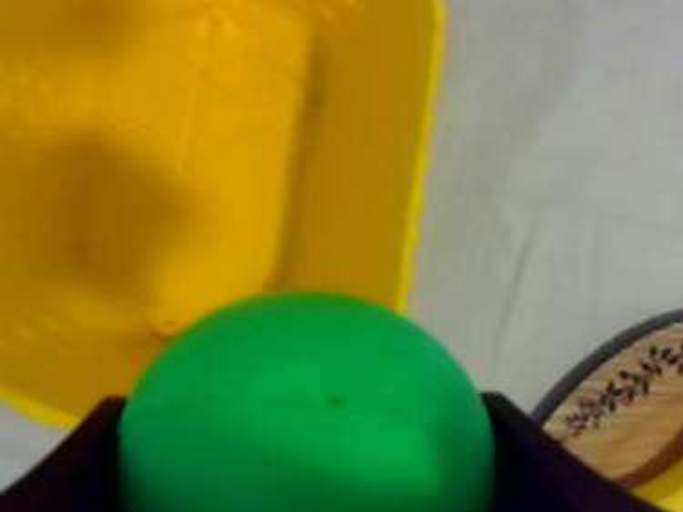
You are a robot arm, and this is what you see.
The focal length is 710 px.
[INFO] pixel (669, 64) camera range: 0.401 meters
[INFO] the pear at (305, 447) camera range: 0.105 meters
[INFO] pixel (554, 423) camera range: 0.383 meters
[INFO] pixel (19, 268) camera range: 0.308 meters
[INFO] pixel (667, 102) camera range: 0.401 meters
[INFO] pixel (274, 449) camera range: 0.105 meters
